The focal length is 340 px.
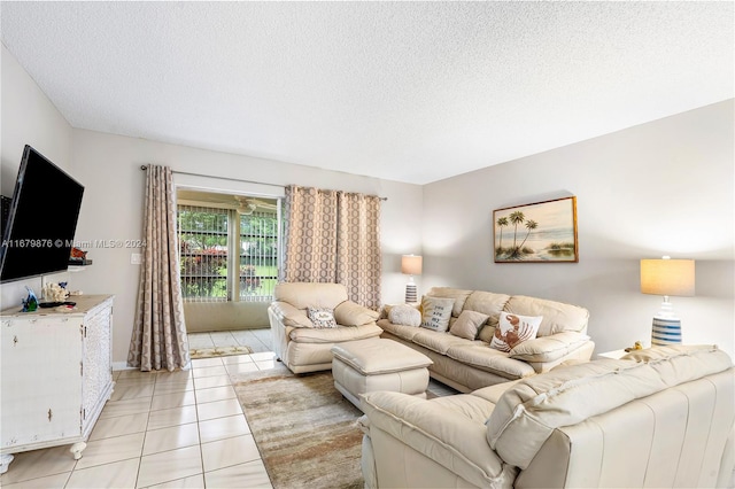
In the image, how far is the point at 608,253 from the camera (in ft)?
10.8

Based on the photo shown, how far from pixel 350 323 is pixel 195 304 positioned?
3.15m

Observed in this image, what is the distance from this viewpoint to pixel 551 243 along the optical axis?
372 cm

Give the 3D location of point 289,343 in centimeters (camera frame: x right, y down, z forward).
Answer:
(-83, 107, 363)

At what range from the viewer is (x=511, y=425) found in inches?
40.1

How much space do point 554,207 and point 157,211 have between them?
14.3 ft

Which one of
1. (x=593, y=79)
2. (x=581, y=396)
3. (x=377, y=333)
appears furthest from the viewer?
(x=377, y=333)

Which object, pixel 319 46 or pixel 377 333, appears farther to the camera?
pixel 377 333

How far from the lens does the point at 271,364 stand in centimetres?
397

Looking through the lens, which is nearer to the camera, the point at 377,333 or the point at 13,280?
the point at 13,280

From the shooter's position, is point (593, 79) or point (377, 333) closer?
point (593, 79)

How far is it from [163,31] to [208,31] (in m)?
0.26

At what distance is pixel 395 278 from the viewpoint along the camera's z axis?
551cm

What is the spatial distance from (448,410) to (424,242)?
4401 millimetres

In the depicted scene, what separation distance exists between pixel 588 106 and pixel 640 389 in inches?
96.9

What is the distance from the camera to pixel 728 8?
1711 mm

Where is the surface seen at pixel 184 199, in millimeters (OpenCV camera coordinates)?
(-3208, -795, 5926)

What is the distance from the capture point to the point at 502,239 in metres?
4.24

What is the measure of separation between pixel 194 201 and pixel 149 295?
272 cm

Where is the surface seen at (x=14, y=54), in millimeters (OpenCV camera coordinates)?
(-2302, -1239, 2205)

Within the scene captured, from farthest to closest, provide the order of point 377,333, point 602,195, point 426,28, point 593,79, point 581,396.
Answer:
point 377,333
point 602,195
point 593,79
point 426,28
point 581,396

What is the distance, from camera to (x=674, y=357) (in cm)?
137

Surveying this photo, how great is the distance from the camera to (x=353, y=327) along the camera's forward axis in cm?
392
